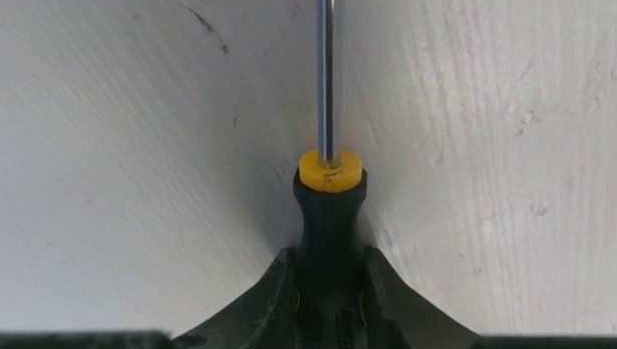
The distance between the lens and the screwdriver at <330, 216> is 121 mm.
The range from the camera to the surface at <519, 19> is 101 mm.
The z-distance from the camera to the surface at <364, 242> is 143 mm.
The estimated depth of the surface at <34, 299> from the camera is 168 mm.
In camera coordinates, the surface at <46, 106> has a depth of 120 mm.
